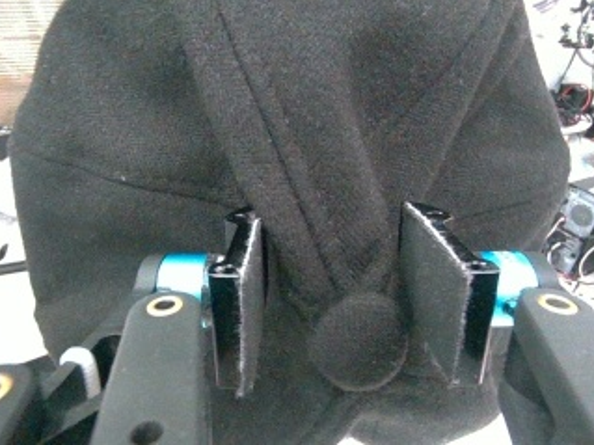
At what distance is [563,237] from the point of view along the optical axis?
5.306 feet

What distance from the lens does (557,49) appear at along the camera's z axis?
107.20 inches

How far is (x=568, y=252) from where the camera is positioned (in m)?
1.606

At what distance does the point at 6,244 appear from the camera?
615 millimetres

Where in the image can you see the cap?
[298,138]

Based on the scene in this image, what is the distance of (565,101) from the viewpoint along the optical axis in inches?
112.09

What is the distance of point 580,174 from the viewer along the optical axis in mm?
2396

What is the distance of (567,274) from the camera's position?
5.356ft
